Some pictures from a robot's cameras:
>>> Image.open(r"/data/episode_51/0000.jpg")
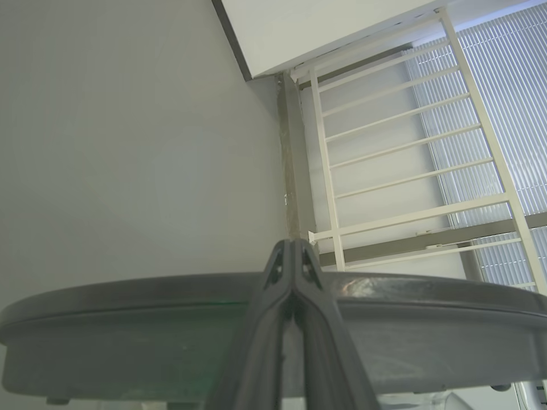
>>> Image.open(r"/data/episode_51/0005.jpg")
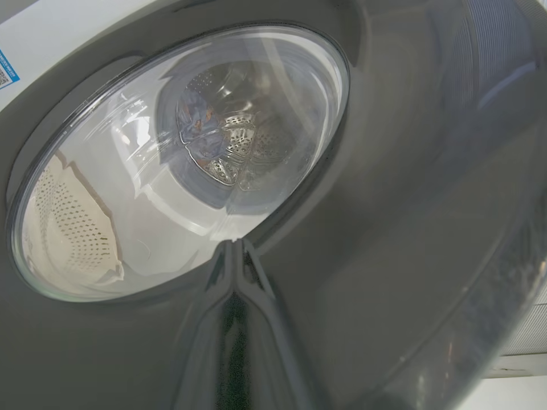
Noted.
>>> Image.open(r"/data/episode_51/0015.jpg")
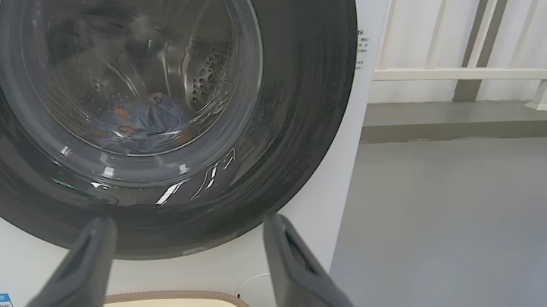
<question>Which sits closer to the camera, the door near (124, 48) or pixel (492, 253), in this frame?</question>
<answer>The door near (124, 48).</answer>
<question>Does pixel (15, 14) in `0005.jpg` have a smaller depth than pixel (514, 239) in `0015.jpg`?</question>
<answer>Yep.</answer>
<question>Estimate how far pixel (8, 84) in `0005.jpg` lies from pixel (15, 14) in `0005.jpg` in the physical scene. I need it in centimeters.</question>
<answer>12 centimeters.</answer>
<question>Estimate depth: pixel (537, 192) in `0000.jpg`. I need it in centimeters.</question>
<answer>117 centimeters.</answer>
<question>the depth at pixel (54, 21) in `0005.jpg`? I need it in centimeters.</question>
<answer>34 centimeters.</answer>
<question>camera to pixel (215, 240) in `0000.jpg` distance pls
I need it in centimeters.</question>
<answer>89 centimeters.</answer>
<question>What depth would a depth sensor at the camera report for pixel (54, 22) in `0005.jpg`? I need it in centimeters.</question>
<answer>34 centimeters.</answer>
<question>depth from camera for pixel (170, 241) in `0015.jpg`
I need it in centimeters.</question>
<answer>44 centimeters.</answer>
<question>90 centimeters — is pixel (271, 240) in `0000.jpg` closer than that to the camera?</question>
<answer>Nope.</answer>
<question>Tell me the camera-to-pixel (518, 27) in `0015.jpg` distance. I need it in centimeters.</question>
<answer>147 centimeters.</answer>
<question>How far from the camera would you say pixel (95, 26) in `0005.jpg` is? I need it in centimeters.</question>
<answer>34 centimeters.</answer>
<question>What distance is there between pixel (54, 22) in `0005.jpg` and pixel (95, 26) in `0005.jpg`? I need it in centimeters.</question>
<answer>7 centimeters.</answer>
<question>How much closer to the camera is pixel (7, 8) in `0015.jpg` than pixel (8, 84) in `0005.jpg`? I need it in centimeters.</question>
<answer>7 centimeters.</answer>
